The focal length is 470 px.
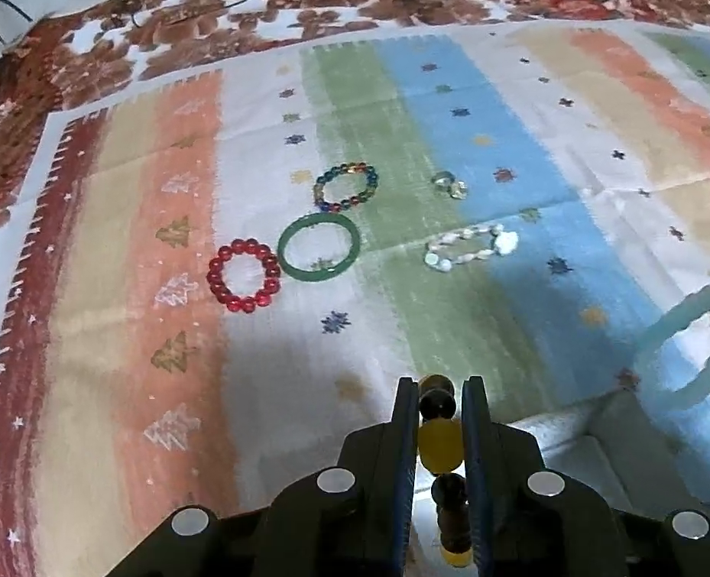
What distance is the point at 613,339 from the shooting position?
0.314 meters

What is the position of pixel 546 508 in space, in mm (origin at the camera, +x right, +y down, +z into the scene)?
(30, 36, 66)

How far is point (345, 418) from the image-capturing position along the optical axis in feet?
1.001

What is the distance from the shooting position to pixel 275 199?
17.59 inches

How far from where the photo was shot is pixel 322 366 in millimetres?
332

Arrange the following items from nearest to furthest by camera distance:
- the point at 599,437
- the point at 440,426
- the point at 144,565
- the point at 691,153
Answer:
the point at 144,565 < the point at 440,426 < the point at 599,437 < the point at 691,153

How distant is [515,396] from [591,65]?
538mm

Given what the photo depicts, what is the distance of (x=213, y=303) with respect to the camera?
37.9 centimetres

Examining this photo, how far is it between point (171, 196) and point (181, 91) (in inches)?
9.30

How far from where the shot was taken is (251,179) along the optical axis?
0.468 meters

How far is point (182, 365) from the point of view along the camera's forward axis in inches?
13.52

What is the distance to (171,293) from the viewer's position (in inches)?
15.35

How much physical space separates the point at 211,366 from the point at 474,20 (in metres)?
0.685

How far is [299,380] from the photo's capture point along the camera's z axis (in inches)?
12.87

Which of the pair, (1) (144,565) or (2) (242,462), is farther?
(2) (242,462)

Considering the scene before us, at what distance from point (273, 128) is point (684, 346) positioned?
47.6cm

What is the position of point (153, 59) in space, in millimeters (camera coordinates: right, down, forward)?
(-361, -379, 683)

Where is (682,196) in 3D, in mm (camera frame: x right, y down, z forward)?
(341, -98, 400)

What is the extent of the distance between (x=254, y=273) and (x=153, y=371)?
0.119m

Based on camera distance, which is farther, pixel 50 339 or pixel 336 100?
pixel 336 100

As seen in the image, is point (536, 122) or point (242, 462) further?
point (536, 122)

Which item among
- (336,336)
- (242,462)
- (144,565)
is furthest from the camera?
(336,336)

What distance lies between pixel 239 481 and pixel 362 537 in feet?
0.794
